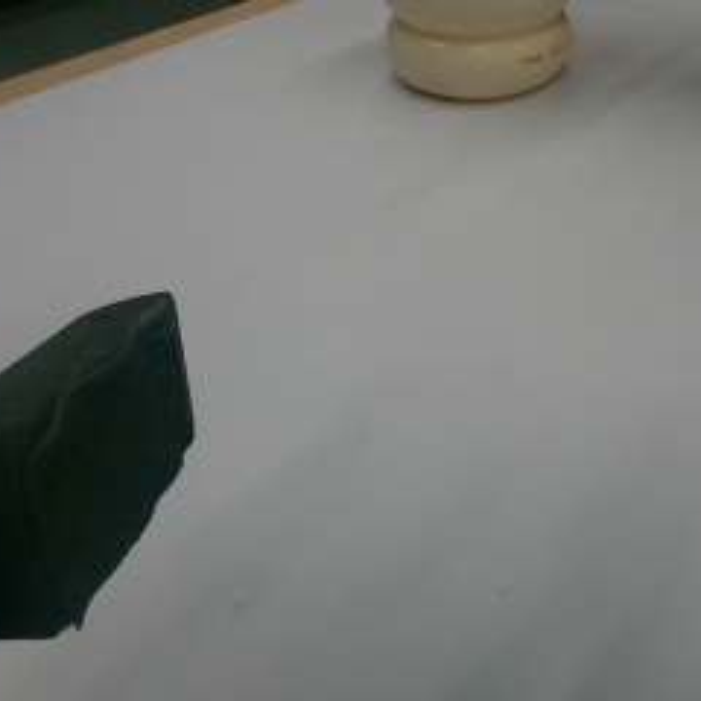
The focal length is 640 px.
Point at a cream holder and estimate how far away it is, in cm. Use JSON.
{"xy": [480, 51], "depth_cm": 31.7}
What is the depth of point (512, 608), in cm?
15.0
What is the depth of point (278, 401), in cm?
20.0
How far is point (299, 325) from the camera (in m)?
0.224
